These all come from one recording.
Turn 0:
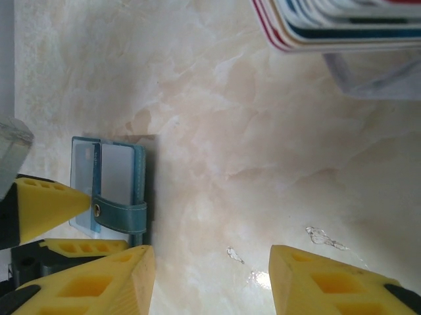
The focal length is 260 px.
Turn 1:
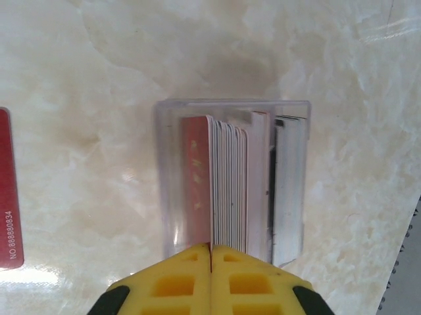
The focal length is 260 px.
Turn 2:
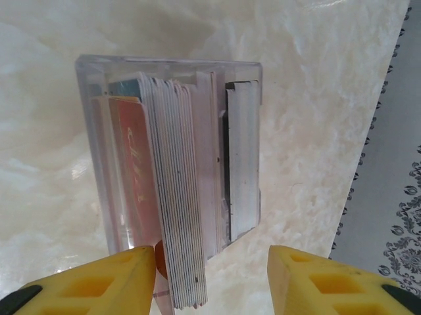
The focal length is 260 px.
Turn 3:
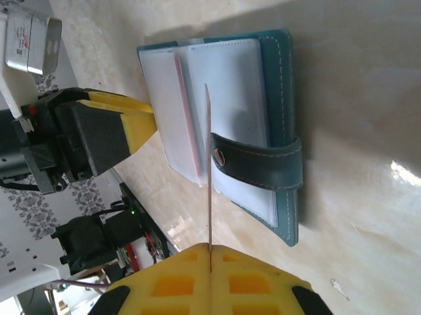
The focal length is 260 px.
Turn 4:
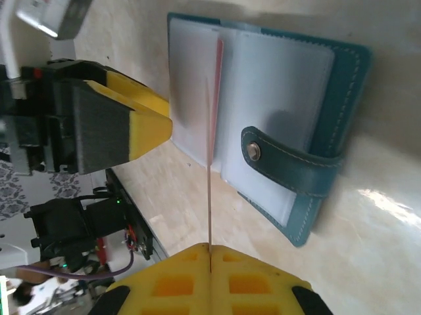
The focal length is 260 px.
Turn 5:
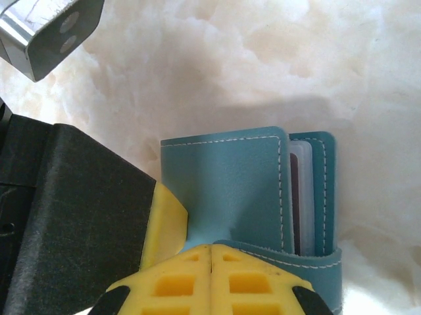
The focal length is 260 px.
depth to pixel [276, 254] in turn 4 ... 7.0 inches
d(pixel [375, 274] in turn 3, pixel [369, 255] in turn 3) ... 0.4 inches
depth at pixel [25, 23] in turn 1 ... 4.9 inches
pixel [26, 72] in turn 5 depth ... 4.1 inches
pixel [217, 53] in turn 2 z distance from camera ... 7.1 inches
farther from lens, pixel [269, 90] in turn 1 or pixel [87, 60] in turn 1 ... pixel [269, 90] in turn 1
